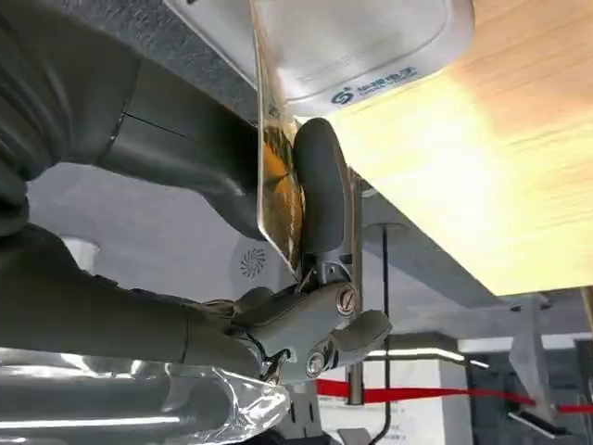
depth check: the sensor at pixel [348, 42] beyond pixel [267, 262]? Yes or no? no
Which is farther from the spot the photo was taken from, pixel [262, 265] or pixel [275, 19]? Answer in a sentence. For pixel [262, 265] versus pixel [275, 19], the deeper object is pixel [262, 265].
How much farther away does pixel [545, 401] sit than pixel [449, 30]? Measure in cm. Answer in a sentence. The depth of pixel [545, 401] exceeds that of pixel [449, 30] by 261.8 centimeters.
I want to know how far pixel [303, 108] is from the camera. Measure in cm. Answer in a sentence. The distance between the lens and pixel [303, 108] is 17.2 centimeters.
Quick check: how far is pixel [449, 30] from the sensor at pixel [348, 42]? Measure in cm. Answer in a sentence. distance from pixel [449, 30] to the sensor at pixel [348, 42] is roughly 3.4 centimeters
